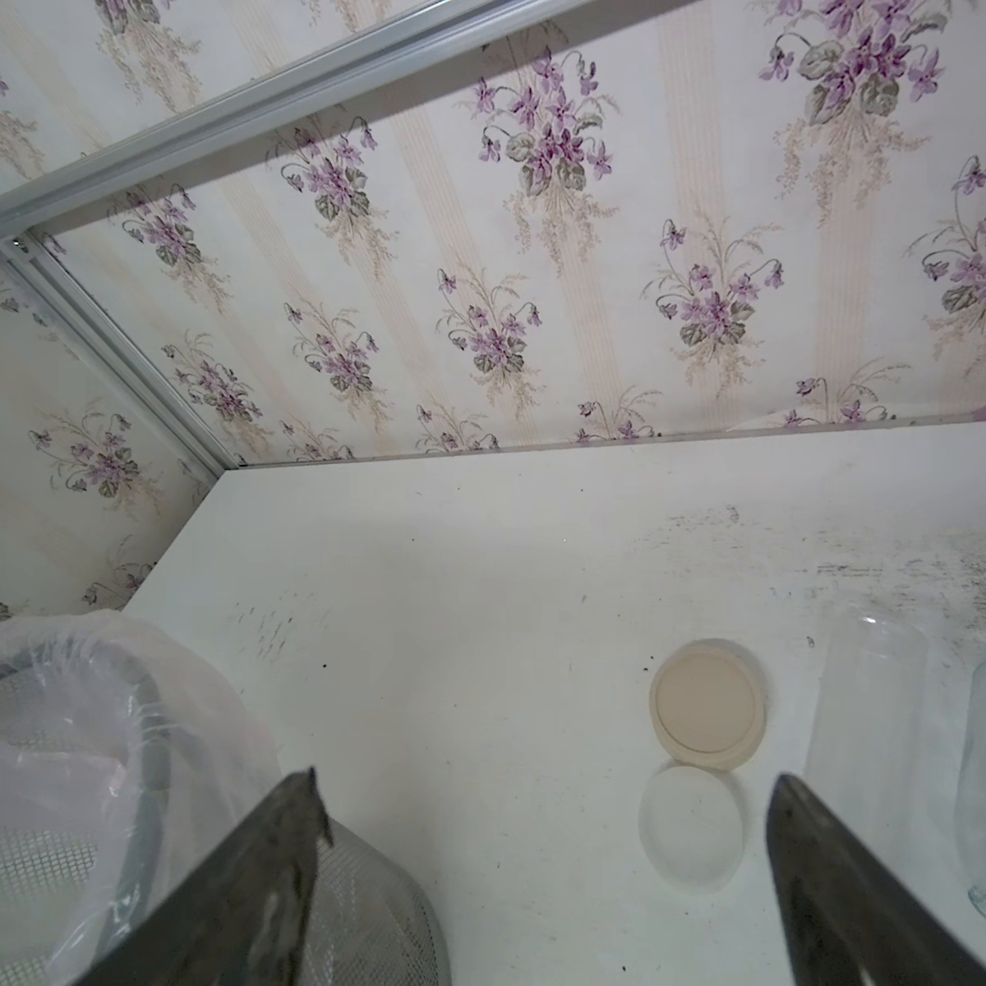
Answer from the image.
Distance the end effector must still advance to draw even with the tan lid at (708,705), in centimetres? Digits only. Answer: 23.5
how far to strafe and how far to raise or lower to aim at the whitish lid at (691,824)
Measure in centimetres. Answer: right: 9.9 / down: 26.0
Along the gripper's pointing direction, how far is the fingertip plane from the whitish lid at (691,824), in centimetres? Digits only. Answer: 17.3
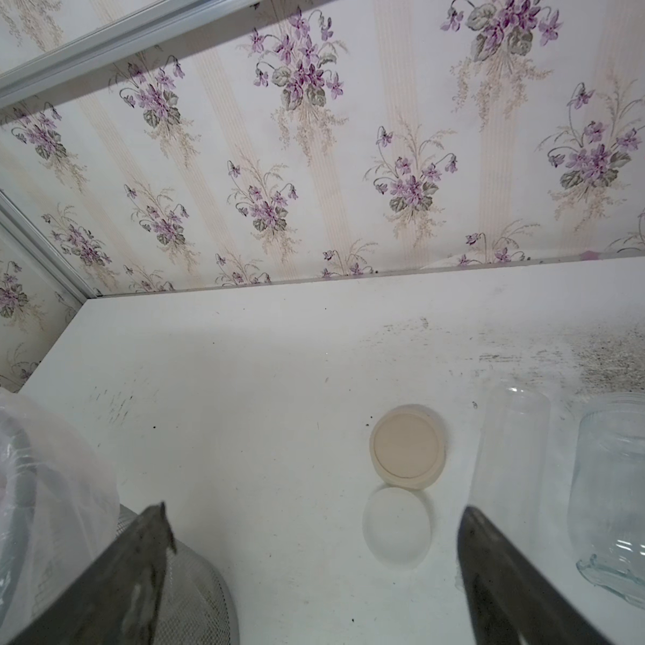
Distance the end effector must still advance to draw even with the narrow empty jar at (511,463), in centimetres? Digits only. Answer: 20.8
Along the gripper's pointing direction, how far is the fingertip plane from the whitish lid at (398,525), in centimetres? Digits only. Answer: 17.7
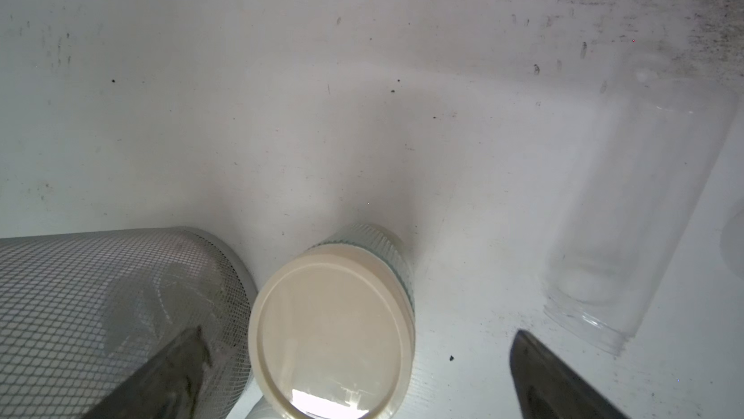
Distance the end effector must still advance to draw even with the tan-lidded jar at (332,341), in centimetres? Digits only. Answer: 3.0
